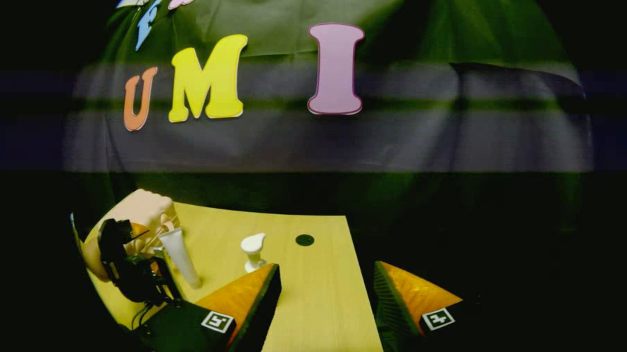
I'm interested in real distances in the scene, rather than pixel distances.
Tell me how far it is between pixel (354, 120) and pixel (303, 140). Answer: 0.172 meters
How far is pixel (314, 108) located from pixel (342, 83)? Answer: 0.123 meters
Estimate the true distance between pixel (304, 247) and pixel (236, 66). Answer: 0.665 meters
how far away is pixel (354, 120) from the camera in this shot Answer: 0.686 meters
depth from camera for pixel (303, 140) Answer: 0.705 meters
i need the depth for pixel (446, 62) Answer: 0.610 meters
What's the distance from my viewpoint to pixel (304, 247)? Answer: 0.606 meters
